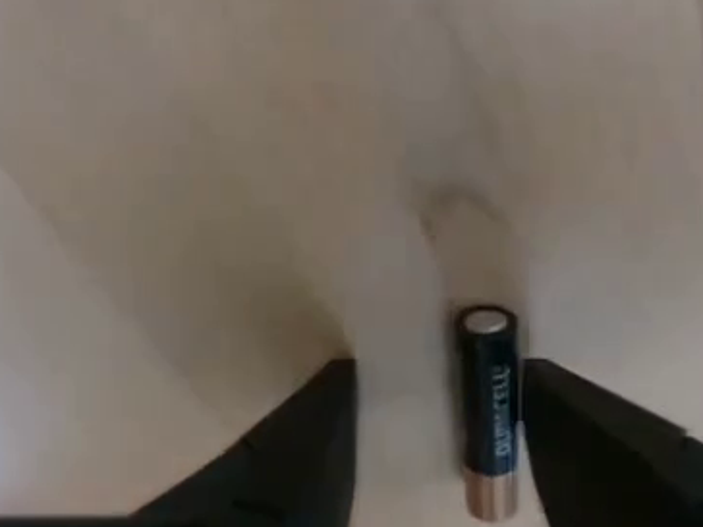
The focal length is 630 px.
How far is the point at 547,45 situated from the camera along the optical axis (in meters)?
0.073

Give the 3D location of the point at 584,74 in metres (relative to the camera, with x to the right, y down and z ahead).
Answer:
(0.028, -0.023, 0.075)

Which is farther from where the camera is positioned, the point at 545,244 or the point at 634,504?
the point at 545,244

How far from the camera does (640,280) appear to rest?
0.090m

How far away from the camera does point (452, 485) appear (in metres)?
0.104

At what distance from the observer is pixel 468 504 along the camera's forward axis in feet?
0.344

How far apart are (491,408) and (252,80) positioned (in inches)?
2.27

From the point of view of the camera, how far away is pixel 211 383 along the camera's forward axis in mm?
92

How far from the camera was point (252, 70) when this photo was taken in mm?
72

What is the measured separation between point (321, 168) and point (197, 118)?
1.6cm

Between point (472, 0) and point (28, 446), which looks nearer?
point (472, 0)

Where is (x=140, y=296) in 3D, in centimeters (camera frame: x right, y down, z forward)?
(-2.8, 0.4, 8.5)

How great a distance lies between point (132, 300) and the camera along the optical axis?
0.278 ft

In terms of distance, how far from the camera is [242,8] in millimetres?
69

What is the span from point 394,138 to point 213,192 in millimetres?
23

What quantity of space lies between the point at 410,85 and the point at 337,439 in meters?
0.045

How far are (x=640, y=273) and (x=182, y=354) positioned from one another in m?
0.067

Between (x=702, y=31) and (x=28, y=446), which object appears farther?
(x=28, y=446)

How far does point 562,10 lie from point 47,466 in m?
0.096

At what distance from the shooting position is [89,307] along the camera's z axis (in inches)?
3.34

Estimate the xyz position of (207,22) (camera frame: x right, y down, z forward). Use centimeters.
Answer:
(-1.6, -2.6, 7.0)
